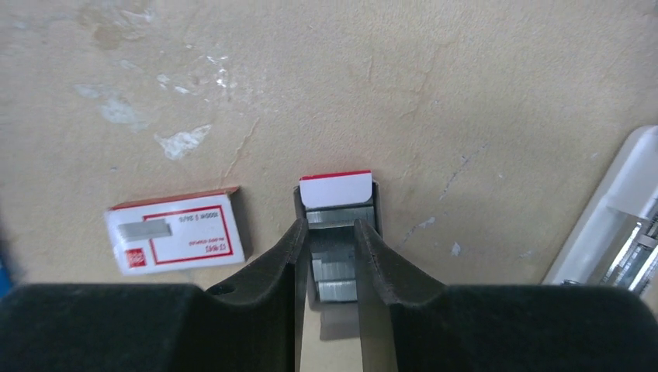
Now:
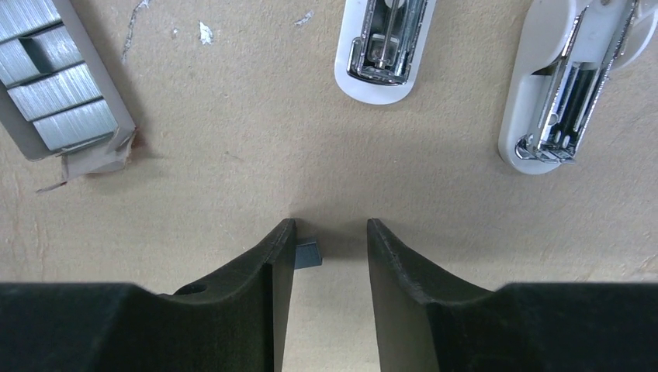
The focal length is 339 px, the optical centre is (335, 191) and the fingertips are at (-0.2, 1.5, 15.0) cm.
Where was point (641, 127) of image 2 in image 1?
out of view
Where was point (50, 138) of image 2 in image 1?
[325, 294]
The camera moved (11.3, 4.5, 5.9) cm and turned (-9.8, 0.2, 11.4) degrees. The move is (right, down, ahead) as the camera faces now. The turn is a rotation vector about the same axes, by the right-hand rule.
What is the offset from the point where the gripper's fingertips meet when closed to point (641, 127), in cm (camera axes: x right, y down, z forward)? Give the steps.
In image 1: out of view, so can't triangulate
Estimated depth ≈ 13.5 cm
Right of the camera ≈ 12.4 cm
Down from the camera ≈ -2.6 cm
From the fingertips = (right, down, depth) - fingertips = (12.4, -2.6, 13.5) - (-0.2, 1.5, 15.0) = (12.6, -4.1, -1.5) cm
Would the fingertips close on that exact spot? no
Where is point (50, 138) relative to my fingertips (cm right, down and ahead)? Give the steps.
In image 1: (325, 294)
Lens distortion: small
With the camera's turn undone = (325, 294) rotated by (9.8, -0.2, -11.4) degrees = (338, 234)
Parallax in x = 338 - 50 = 288 px
Pixels from centre = 338 - 335 = 3 px
Depth = (focal length * move right - pixels from centre * move ahead) / parallax = (339 * 11.3 - 3 * 5.9) / 288 = (3830.7 - 17.7) / 288 = 3813 / 288 = 13.2 cm
Right of the camera ≈ -11.3 cm
Down from the camera ≈ -2.1 cm
From the fingertips = (right, down, depth) - fingertips = (-11.3, -2.1, 13.2) - (-0.2, 1.5, 15.0) = (-11.1, -3.6, -1.8) cm
Would the fingertips close on that exact spot? no
